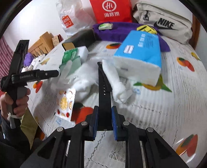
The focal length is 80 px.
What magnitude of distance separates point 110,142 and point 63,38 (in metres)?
1.02

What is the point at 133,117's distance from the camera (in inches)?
4.77

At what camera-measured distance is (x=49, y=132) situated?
130 millimetres

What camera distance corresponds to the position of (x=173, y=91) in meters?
0.12

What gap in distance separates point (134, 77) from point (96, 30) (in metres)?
0.36

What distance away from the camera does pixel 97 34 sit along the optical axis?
277 mm

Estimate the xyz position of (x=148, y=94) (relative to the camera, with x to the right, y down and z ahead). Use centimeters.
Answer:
(8.2, 1.3, 13.6)

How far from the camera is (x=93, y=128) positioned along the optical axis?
0.233 ft

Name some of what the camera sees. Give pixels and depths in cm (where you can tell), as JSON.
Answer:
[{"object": "fruit-print sachet", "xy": [66, 101], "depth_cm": 14.0}, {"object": "blue tissue pack", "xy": [140, 54], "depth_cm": 11.7}, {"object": "black watch strap", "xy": [103, 85], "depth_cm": 15.0}, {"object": "grey Nike bag", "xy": [163, 21]}, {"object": "rolled white cloth", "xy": [115, 77], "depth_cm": 13.5}]

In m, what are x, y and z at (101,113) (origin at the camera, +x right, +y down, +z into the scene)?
(-0.005, 0.038, 0.116)

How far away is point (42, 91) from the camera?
207mm

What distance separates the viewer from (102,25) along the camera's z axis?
0.34 metres

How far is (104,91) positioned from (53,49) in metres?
0.52

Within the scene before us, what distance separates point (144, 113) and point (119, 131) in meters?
0.07

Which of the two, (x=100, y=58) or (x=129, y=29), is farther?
(x=129, y=29)

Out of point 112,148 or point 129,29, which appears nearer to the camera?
point 112,148

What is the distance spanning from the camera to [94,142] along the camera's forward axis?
4.33 inches

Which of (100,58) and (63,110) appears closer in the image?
(63,110)
